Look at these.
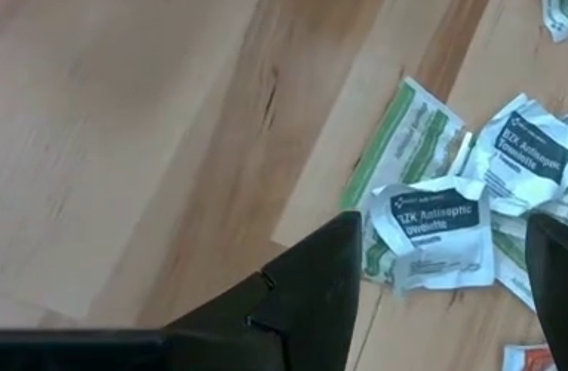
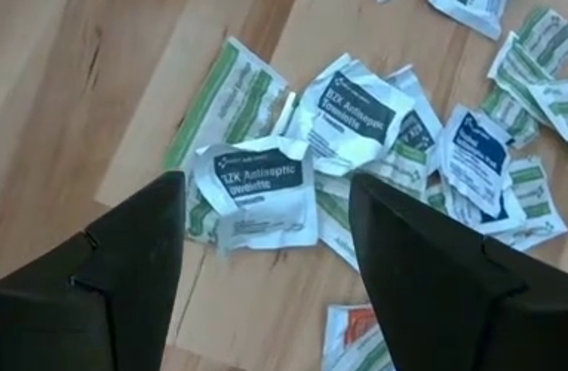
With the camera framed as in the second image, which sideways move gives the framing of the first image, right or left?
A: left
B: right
A
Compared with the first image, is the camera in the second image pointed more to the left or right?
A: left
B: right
B
